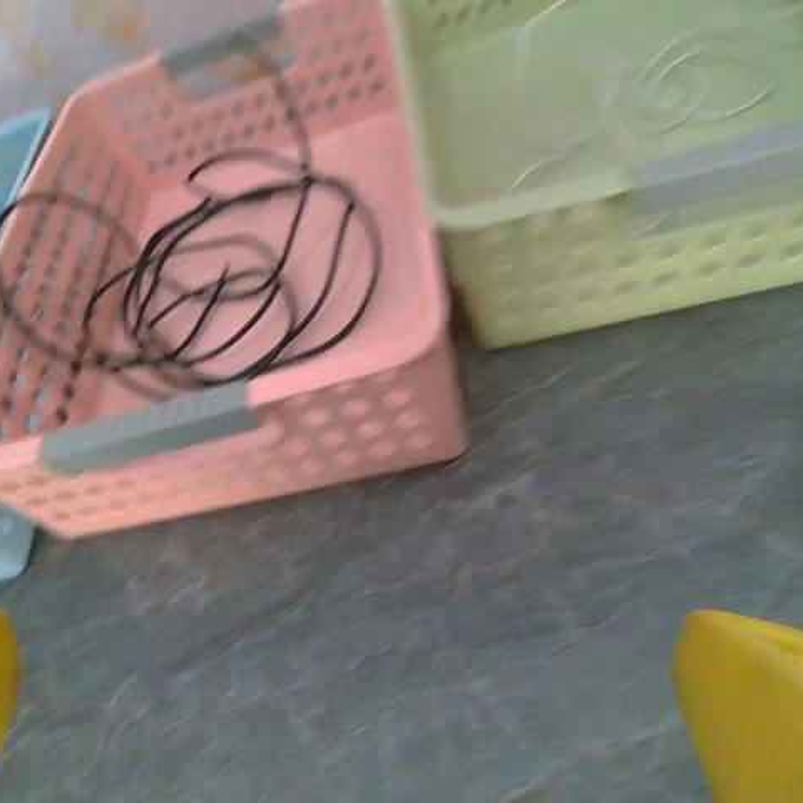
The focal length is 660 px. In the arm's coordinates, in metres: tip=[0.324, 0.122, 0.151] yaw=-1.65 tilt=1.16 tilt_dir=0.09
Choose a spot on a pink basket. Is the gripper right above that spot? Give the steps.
Pink basket: at (49, 439)
Where the gripper would land: (513, 780)
Error right in the image ≈ -0.127 m
Error up in the image ≈ 0.097 m
Image right, in the arm's axes = (cos(yaw), sin(yaw)) = (cos(-1.65), sin(-1.65)) = (-0.079, -0.997)
Image up, in the arm's axes = (-sin(yaw), cos(yaw)) = (0.997, -0.079)
Move = error right × image right + error up × image up = -0.127 × (-0.079, -0.997) + 0.097 × (0.997, -0.079) = (0.107, 0.119) m
New position = tip + move = (0.324, 0.122) + (0.107, 0.119) = (0.431, 0.241) m
Length of the move = √(0.107² + 0.119²) = 0.160 m
Lined up (within 0.02 m)? 0.160 ≥ 0.02, so no
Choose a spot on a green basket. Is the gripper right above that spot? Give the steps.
Green basket: at (584, 209)
Where the gripper would land: (513, 780)
Error right in the image ≈ 0.060 m
Error up in the image ≈ 0.149 m
Image right, in the arm's axes = (cos(yaw), sin(yaw)) = (cos(-1.65), sin(-1.65)) = (-0.079, -0.997)
Image up, in the arm's axes = (-sin(yaw), cos(yaw)) = (0.997, -0.079)
Move = error right × image right + error up × image up = 0.060 × (-0.079, -0.997) + 0.149 × (0.997, -0.079) = (0.144, -0.072) m
New position = tip + move = (0.324, 0.122) + (0.144, -0.072) = (0.468, 0.050) m
Length of the move = √(0.144² + (-0.072)²) = 0.161 m
Lined up (within 0.02 m)? 0.161 ≥ 0.02, so no
